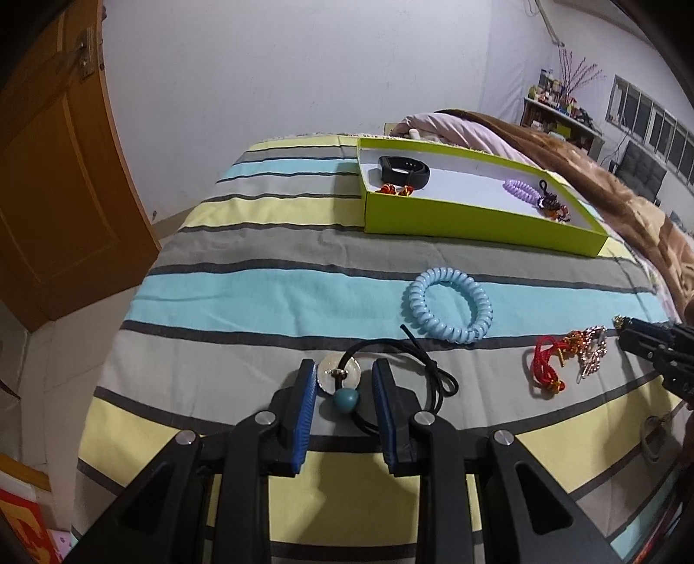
[INFO] farther from lens, the lime-green box located at (473, 219) or the teal bead located at (346, 397): the lime-green box
[INFO] point (322, 319) camera range: 0.144m
[INFO] point (489, 178) camera range: 0.286m
[INFO] sensor-to-point (556, 252) distance: 0.195m
